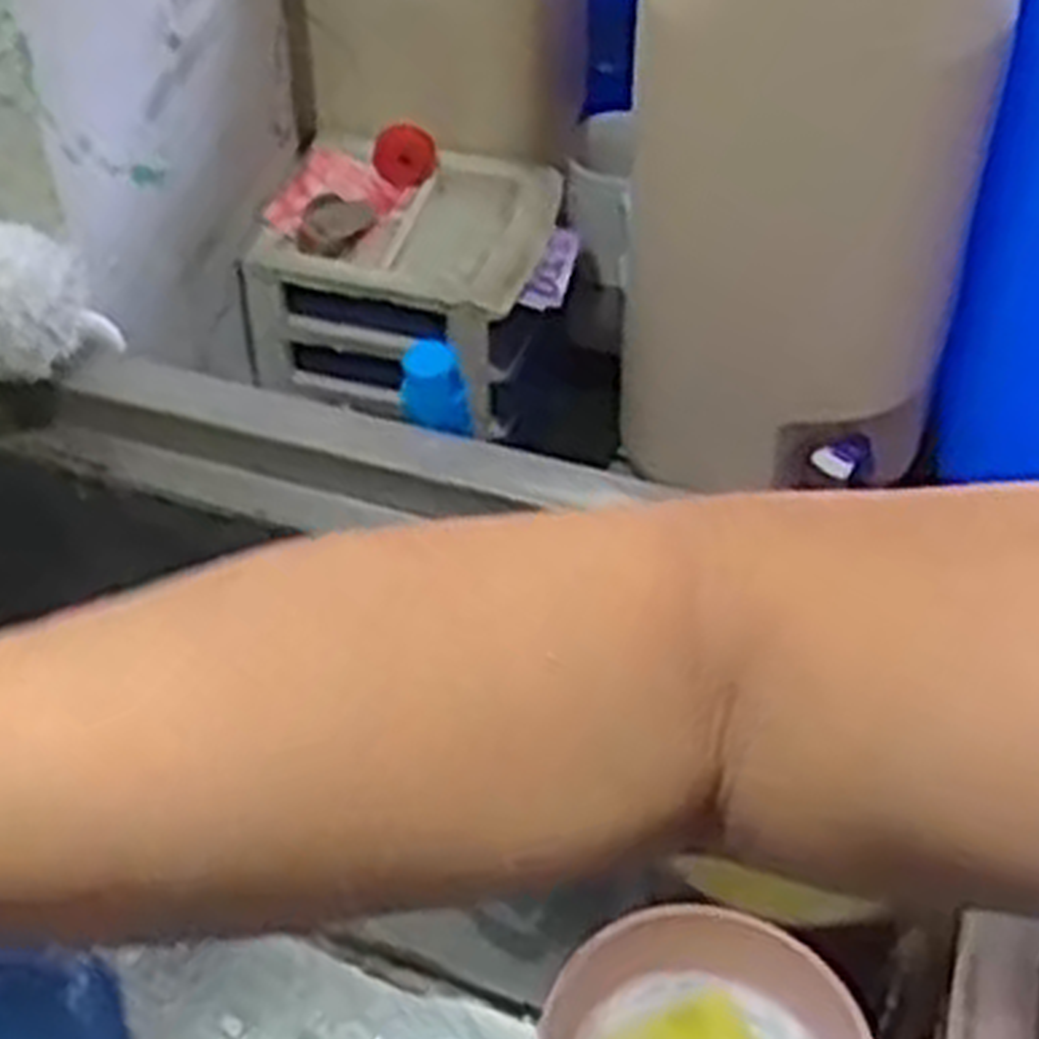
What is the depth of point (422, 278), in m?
0.917
